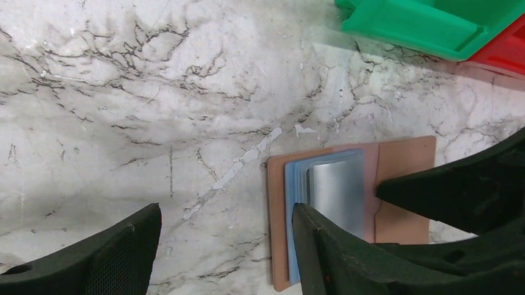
**Question:** In an unaltered print of this photo, which half, right or left, should you tell a friend to check for the part of the green bin at (x=441, y=22)?
a: left b: right
**Answer:** b

**Question:** If a crop mistakenly cut the part of the red bin at (x=515, y=55) out of the photo, which half was kept, right or left?
a: left b: right
**Answer:** a

